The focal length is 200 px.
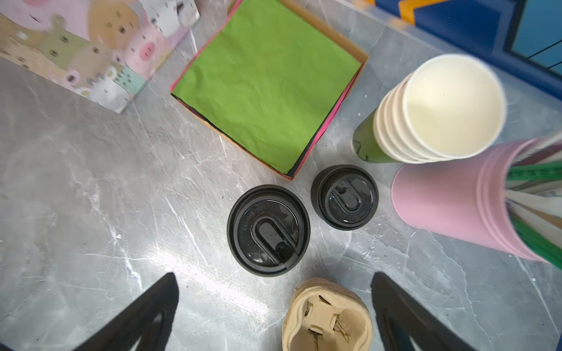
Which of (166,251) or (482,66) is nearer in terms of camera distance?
(482,66)

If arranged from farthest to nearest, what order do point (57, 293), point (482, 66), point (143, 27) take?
point (57, 293) > point (143, 27) > point (482, 66)

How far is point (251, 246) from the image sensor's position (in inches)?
7.74

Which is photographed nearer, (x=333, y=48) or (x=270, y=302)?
(x=333, y=48)

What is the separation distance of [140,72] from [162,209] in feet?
0.671

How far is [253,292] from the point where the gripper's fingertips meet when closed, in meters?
0.253

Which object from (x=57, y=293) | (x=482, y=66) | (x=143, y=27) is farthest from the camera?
(x=57, y=293)

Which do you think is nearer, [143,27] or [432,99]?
[432,99]

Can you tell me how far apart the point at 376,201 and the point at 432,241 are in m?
0.144

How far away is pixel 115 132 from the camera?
0.324m

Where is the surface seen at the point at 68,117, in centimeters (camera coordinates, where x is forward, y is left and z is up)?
(32.4, 34.1, 8.3)

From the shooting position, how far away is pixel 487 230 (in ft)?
0.624

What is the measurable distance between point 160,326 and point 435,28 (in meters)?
0.538

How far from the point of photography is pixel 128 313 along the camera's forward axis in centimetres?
7.2

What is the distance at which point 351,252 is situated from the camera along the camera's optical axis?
1.044 feet

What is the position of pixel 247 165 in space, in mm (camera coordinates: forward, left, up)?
(325, 45, 9)

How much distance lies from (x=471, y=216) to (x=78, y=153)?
0.539m

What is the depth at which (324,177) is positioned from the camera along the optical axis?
0.282m

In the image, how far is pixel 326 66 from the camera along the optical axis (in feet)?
0.945

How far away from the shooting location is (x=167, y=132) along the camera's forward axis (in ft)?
1.070

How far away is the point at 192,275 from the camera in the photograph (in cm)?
31.0

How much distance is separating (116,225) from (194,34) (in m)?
0.322

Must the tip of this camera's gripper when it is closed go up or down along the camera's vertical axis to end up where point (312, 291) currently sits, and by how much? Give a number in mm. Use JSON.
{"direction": "down", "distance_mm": 90}

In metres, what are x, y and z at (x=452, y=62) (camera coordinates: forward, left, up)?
(0.173, -0.157, 0.089)

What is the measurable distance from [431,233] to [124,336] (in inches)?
15.89

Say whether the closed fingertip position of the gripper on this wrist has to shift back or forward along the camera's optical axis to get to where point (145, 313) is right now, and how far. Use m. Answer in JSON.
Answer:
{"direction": "back", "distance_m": 0.022}

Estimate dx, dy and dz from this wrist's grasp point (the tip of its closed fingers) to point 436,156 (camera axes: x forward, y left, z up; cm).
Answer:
(8.0, -14.3, 6.3)
